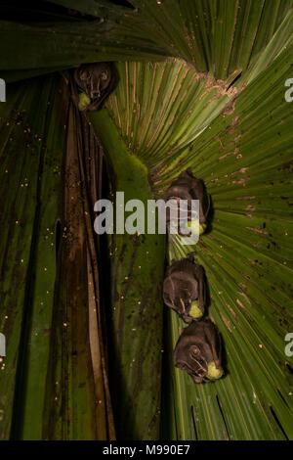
<question>Can I get the width of the fruit bat at (189,194)?</question>
<answer>4.5 centimetres</answer>
<question>Let me know the depth of the fruit bat at (189,194).</question>
<answer>82.2 centimetres</answer>
